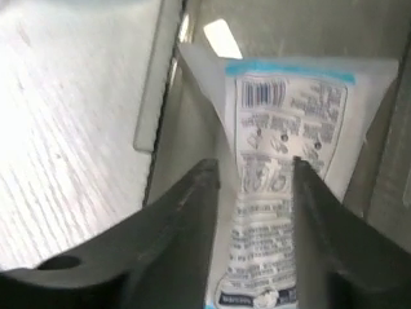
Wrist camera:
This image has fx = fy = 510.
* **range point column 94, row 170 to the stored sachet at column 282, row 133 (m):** 0.103
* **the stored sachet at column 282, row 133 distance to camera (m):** 0.217
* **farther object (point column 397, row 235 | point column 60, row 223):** point column 60, row 223
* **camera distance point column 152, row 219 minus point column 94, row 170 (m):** -0.167
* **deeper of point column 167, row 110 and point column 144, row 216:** point column 167, row 110
